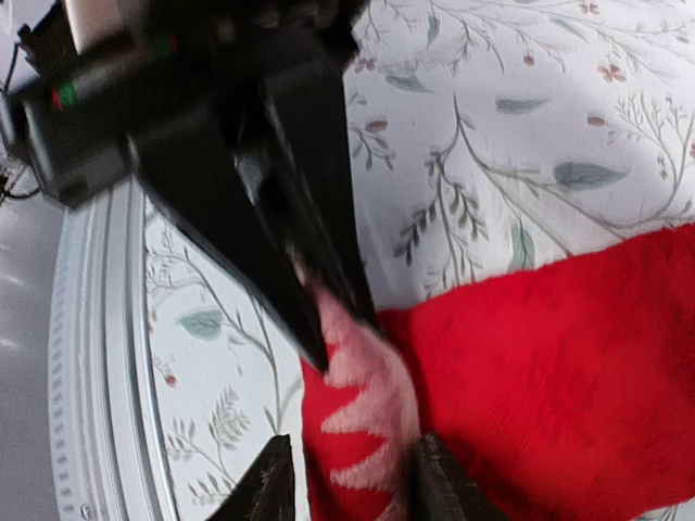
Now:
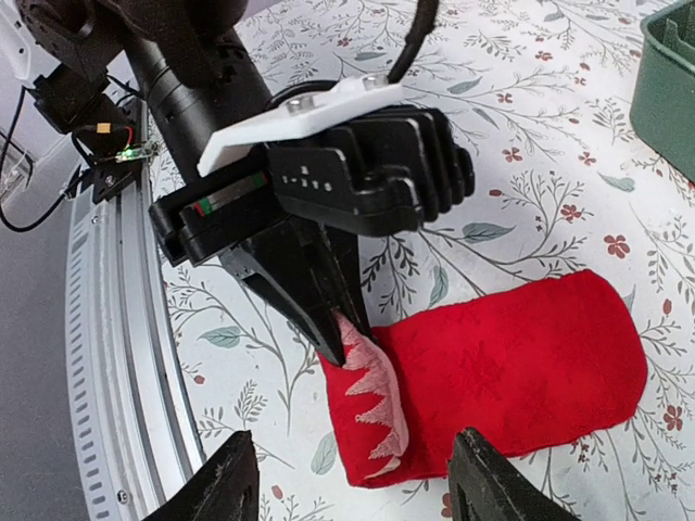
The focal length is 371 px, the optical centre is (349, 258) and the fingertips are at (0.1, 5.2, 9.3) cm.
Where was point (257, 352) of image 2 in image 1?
[242, 349]
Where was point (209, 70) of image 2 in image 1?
out of view
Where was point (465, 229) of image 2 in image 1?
[557, 171]
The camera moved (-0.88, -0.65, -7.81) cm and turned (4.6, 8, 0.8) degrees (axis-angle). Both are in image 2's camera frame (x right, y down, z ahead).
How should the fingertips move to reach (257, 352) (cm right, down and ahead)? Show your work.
In image 1: (242, 349)
Lens distortion: small
Without the rotation = (242, 349) rotated by (-4.6, -8, -0.8) degrees = (181, 389)
Parallax in x = 181 - 257 = -76 px
Pixels from centre = 181 - 349 = -168 px
Depth = (focal length * move right - pixels from centre * move ahead) / parallax = (371 * (-0.88) - (-168) * (-7.81)) / (-76) = (-326.48 - 1312.08) / (-76) = -1638.56 / (-76) = 21.6 cm
Right of the camera ≈ -5.5 cm
Down from the camera ≈ 5.7 cm
From the fingertips = (right, down, depth) - fingertips = (-5.5, 5.7, 21.6) - (0.1, 5.2, 9.3) = (-5.6, 0.5, 12.3) cm
Would closing now pinch that exact spot? no
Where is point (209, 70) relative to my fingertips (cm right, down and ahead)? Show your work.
In image 1: out of view, so can't triangulate
Depth ≈ 13.6 cm
Right of the camera ≈ -6.0 cm
Down from the camera ≈ -8.0 cm
From the fingertips = (right, down, depth) - fingertips = (-6.0, -8.0, 13.6) - (0.1, 5.2, 9.3) = (-6.1, -13.2, 4.3) cm
Would closing now pinch that exact spot? no
